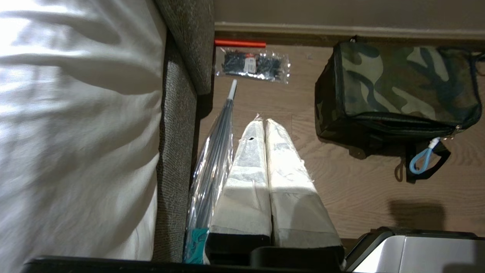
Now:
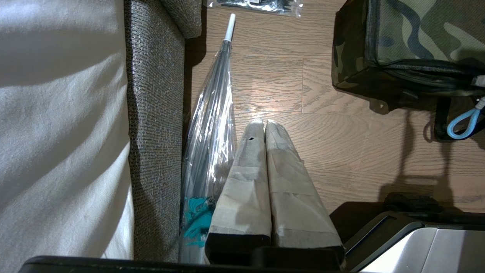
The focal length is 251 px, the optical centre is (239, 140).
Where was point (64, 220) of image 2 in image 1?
[121, 185]
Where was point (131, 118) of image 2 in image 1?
[160, 138]
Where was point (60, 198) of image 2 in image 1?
[121, 167]
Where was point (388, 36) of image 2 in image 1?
[351, 96]
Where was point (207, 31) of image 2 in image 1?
[213, 92]
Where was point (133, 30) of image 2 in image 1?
[167, 80]
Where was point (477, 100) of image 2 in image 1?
[430, 142]
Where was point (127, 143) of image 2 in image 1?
[157, 153]
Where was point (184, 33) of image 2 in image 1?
[197, 89]
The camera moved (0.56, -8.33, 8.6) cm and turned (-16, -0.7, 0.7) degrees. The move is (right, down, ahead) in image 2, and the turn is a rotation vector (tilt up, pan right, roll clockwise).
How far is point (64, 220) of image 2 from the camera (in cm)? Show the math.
Same point in image 1: (121, 185)
Lens distortion: small
Corrected for the turn = (121, 185) rotated by (16, 0.7, -0.7) degrees = (126, 116)
Disparity in y = 116 - 220 = -104 px
Pixels from centre = 116 - 140 = -24 px
Depth = (focal length * move down - pixels from centre * move ahead) / disparity = (251 * (-8.33) - (-24) * 8.6) / (-104) = (-2090.83 - (-206.4)) / (-104) = -1884.43 / (-104) = 18.1 cm
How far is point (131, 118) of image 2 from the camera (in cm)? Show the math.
Same point in image 1: (160, 138)
Lens distortion: small
Corrected for the turn = (160, 138) rotated by (16, 0.7, -0.7) degrees = (160, 67)
Disparity in y = 67 - 118 = -51 px
Pixels from centre = 67 - 140 = -73 px
Depth = (focal length * move down - pixels from centre * move ahead) / disparity = (251 * (-8.33) - (-73) * 8.6) / (-51) = (-2090.83 - (-627.8)) / (-51) = -1463.03 / (-51) = 28.7 cm
